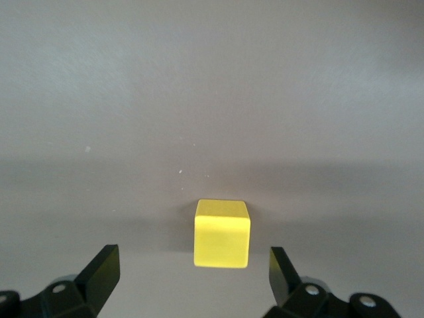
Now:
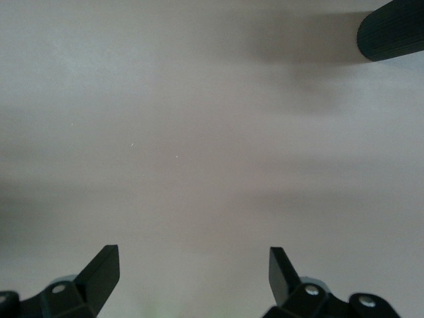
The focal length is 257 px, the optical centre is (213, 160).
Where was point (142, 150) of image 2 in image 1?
[107, 160]
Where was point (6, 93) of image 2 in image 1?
out of view
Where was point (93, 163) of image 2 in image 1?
[11, 188]
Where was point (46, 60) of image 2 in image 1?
out of view
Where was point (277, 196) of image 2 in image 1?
[388, 249]
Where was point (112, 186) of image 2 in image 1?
[52, 234]
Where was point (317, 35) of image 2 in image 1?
out of view
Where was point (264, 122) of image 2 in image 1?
[363, 95]
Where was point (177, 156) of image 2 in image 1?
[179, 171]
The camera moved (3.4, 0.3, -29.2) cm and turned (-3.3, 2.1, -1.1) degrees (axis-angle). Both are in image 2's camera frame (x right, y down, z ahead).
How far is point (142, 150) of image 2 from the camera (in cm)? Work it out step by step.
In image 1: (107, 160)
Lens distortion: small
Without the rotation = (107, 160) rotated by (3.3, -2.1, 1.1) degrees = (96, 143)
Shift in x = 96 − 142 = -46 px
Pixels from centre = 96 − 213 = -117 px
Depth = (focal length × move right − pixels from centre × move ahead) ÷ shift = (257 × 3.4 − (-117) × (-29.2)) ÷ (-46) = (873.8 − 3416.4) ÷ (-46) = -2542.6 ÷ (-46) = 55.3 cm
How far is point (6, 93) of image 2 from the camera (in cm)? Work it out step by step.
In image 1: out of view, so can't triangulate
Depth by eye ≈ 52.1 cm
